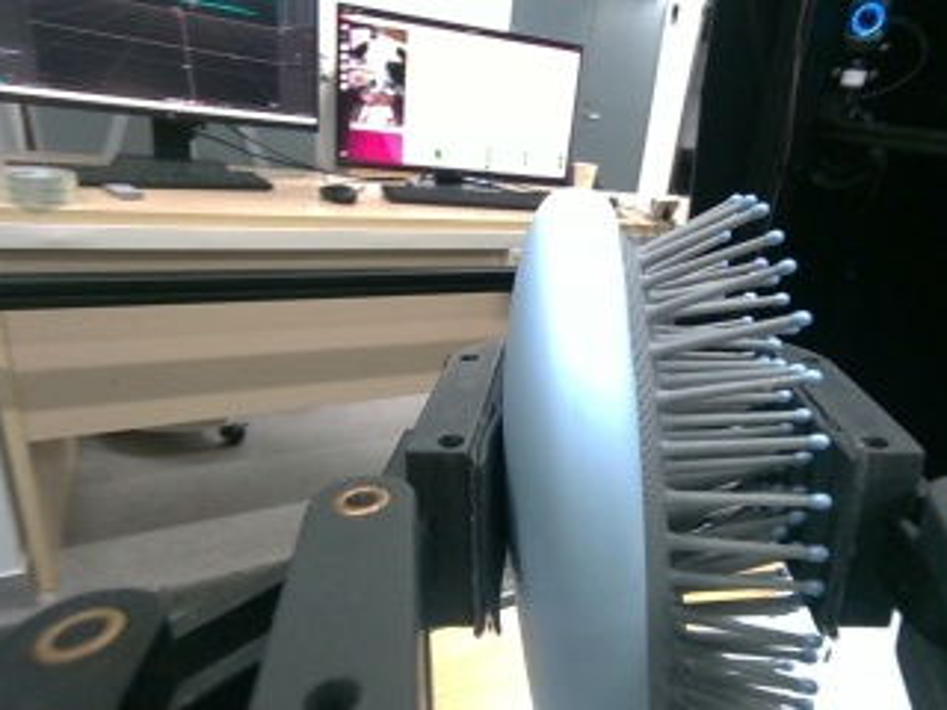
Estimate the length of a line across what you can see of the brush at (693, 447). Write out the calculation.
Physical span ≈ 4.2 cm
Opposite edges: (507, 451), (827, 445)
Span in pixels = √((827 - 507)² + (451 - 445)²) = 320 px
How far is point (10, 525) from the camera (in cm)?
114.2
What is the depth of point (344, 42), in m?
1.434
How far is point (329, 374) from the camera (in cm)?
138.1
